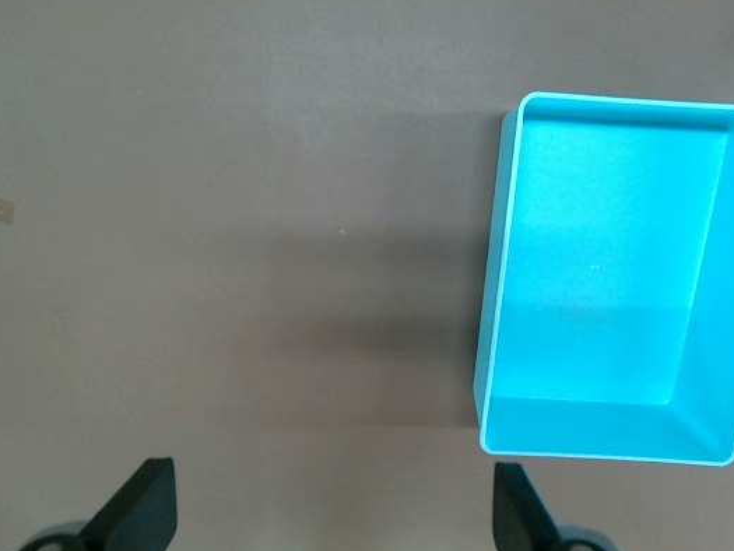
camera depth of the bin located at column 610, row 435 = 52.9 cm
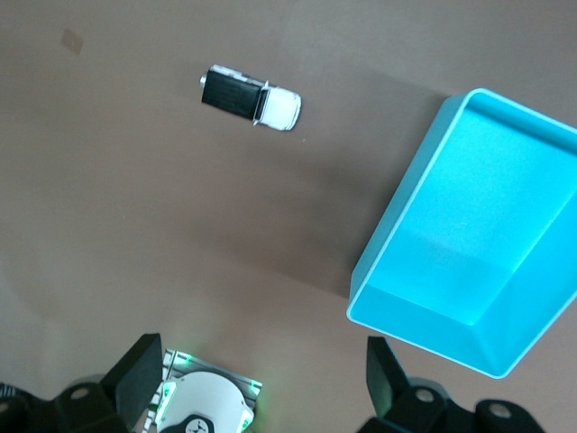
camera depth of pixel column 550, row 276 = 46.3 cm
